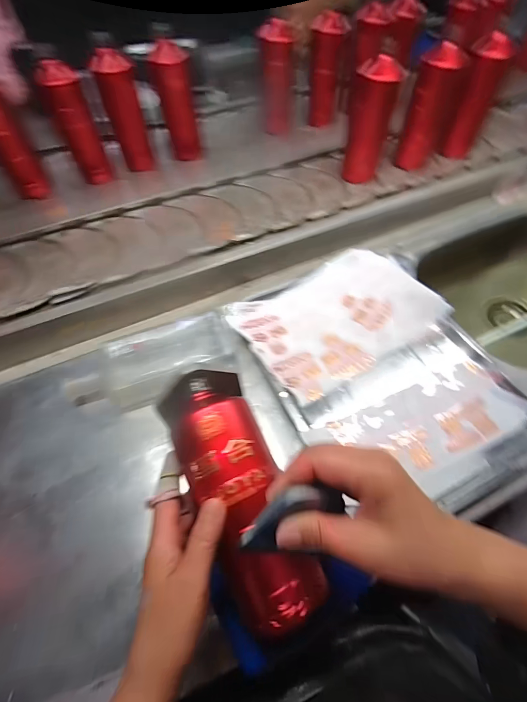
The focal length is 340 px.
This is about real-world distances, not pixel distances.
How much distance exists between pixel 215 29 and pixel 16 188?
110.6 centimetres

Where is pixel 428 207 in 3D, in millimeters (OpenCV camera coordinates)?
(327, -286, 672)

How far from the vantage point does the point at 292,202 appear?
665 millimetres

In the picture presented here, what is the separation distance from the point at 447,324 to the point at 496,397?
0.120 meters

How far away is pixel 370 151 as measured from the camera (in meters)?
0.639

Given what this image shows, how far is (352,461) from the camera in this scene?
21.4cm

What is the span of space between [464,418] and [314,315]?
24.8 centimetres

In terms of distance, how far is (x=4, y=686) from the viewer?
1.006 feet

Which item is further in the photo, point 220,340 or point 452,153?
point 452,153

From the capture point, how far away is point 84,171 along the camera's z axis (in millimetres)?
686

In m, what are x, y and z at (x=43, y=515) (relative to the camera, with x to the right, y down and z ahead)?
(-0.250, 0.187, 0.384)

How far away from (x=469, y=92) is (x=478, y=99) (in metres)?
0.025

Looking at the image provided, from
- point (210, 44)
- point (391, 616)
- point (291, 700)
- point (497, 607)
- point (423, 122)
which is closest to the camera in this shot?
point (497, 607)

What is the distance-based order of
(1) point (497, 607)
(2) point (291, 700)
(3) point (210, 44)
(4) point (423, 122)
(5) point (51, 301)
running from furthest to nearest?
(3) point (210, 44) > (4) point (423, 122) > (5) point (51, 301) > (2) point (291, 700) > (1) point (497, 607)

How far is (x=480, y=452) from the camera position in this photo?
40.6 cm

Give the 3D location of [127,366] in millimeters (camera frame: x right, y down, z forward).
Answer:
(-175, 20, 435)

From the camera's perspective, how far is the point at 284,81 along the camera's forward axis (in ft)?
2.316

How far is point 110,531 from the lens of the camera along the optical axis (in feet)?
1.231

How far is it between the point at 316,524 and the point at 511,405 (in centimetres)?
35.8

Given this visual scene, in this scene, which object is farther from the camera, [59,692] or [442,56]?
[442,56]

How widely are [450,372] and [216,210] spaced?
0.489 m

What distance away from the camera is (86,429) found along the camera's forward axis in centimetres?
44.2
